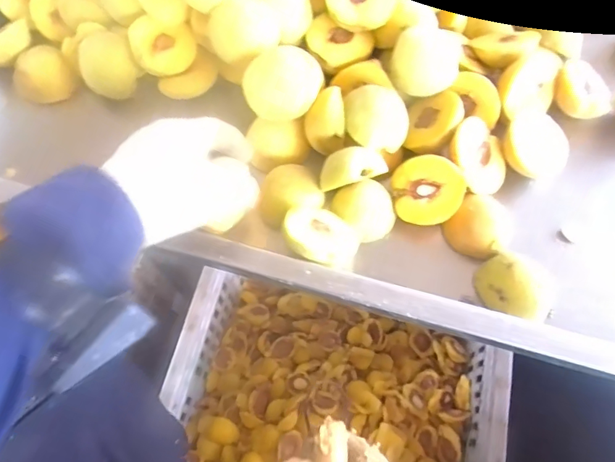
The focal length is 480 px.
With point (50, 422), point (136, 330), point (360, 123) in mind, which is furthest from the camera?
point (360, 123)

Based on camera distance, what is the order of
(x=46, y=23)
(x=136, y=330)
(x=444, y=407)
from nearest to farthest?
(x=136, y=330)
(x=46, y=23)
(x=444, y=407)

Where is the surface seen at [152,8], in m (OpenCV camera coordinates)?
(-0.154, -0.220, 0.476)

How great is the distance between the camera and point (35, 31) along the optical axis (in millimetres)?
527

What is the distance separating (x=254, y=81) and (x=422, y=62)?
0.158 m

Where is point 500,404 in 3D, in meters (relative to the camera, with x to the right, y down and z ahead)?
(0.200, 0.179, 0.498)

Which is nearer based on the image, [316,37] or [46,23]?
[316,37]

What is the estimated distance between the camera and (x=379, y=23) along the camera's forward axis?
1.512ft

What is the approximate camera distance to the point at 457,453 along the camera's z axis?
54.5 cm

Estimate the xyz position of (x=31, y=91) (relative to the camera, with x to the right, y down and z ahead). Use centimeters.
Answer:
(-29.6, -15.0, 51.6)

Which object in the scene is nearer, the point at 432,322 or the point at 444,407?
the point at 432,322

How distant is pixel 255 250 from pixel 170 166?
0.095 m

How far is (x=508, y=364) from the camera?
0.513 metres

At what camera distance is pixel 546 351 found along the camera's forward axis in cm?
36.0

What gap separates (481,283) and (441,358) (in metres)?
0.232

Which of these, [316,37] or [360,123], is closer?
[360,123]

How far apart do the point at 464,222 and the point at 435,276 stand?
5.6 cm

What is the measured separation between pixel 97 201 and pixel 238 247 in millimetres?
128

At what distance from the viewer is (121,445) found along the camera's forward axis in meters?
0.380

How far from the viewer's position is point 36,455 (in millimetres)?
345

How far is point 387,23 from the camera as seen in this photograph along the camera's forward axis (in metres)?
0.463

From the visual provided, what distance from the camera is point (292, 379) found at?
0.592m

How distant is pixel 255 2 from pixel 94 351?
33.6cm
